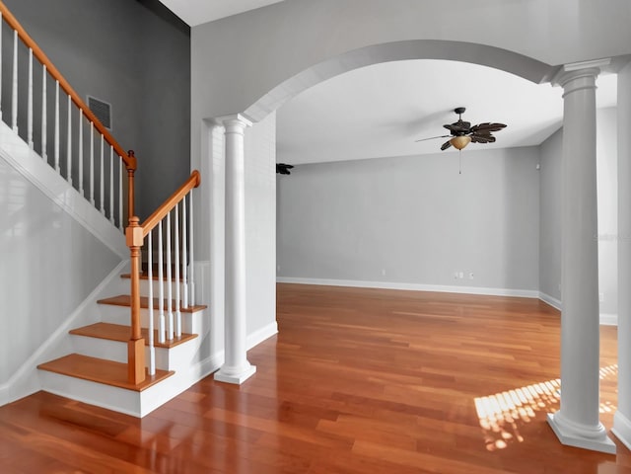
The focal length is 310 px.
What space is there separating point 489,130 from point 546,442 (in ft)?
12.3

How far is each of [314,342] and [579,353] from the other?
2.28 m

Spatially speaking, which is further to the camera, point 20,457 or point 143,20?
point 143,20

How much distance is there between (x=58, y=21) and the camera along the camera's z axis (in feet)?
10.6

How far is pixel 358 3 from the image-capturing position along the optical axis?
2.11 metres

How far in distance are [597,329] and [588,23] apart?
1.68m

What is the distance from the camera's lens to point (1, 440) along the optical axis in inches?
67.1

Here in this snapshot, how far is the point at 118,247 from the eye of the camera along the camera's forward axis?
2.95m

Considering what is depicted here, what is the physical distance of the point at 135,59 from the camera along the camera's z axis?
401cm

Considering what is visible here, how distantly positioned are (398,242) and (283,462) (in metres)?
5.75

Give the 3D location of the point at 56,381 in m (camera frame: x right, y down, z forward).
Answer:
(-1.83, 1.02, 2.19)

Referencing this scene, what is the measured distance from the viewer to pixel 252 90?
93.7 inches

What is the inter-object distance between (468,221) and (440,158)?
144cm

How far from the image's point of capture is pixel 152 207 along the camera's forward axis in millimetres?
4039

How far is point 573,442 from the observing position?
1.70 m

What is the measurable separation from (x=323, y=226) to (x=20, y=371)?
586cm

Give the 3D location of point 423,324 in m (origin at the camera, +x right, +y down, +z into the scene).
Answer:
(1.42, 1.15, 4.08)

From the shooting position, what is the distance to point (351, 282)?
23.6 ft

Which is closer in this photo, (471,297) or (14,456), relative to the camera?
(14,456)

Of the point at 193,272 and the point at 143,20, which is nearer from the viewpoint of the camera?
the point at 193,272

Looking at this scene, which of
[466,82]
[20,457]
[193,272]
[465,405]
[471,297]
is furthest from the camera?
[471,297]

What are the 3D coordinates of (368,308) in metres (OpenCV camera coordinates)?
(0.85, 1.15, 4.99)

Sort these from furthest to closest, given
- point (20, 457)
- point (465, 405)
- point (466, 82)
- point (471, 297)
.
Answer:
point (471, 297)
point (466, 82)
point (465, 405)
point (20, 457)
